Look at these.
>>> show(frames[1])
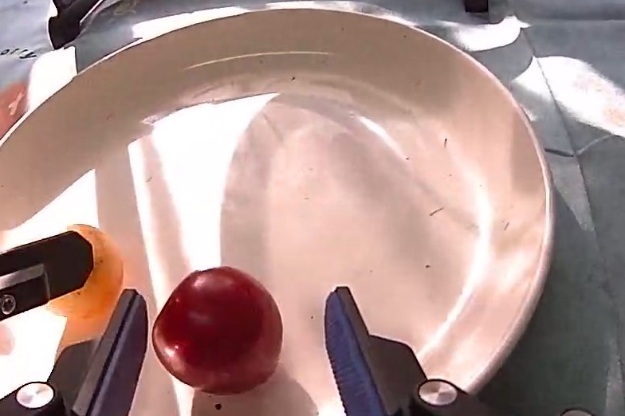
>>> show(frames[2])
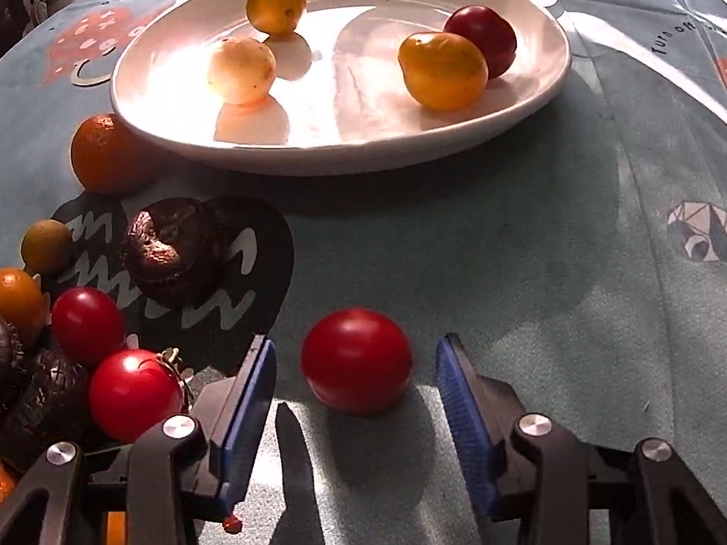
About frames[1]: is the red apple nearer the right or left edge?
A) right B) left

B

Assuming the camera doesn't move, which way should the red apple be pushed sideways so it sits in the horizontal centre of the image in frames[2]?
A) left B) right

A

